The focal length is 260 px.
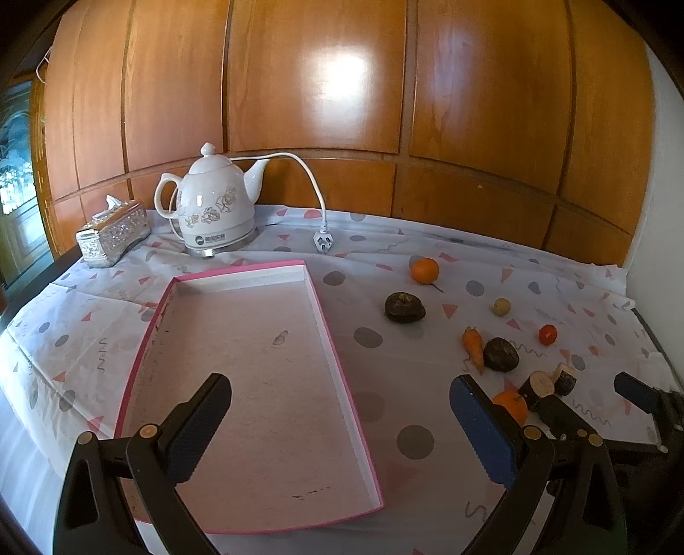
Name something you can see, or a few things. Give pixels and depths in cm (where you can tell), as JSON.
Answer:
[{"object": "white floral kettle", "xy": [213, 204], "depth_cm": 37.3}, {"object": "shallow pink-rimmed tray", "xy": [312, 299]}, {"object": "silver tissue box", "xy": [113, 234]}]

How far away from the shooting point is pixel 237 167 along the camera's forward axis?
40.0 centimetres

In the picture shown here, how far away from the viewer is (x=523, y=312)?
328 mm

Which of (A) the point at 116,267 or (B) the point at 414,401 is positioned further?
(A) the point at 116,267

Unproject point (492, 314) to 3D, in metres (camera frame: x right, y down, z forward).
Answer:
(0.215, 0.024, 0.325)

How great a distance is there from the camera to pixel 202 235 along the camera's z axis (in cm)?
39.6

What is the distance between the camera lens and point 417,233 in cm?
50.7

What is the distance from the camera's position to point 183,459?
0.061 meters

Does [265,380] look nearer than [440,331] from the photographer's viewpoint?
Yes

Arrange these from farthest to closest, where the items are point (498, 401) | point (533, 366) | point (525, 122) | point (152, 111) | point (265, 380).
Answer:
point (152, 111), point (525, 122), point (533, 366), point (265, 380), point (498, 401)

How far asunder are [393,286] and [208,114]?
0.545 meters

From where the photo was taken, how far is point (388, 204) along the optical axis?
51.0cm

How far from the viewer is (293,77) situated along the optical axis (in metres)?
0.376

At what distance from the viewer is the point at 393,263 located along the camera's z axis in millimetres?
390

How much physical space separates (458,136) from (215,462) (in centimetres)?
59.5

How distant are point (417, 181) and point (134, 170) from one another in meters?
0.757

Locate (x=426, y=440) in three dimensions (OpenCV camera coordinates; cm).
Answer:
(6.8, 11.3, 17.7)

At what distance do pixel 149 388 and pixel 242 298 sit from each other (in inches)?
6.33
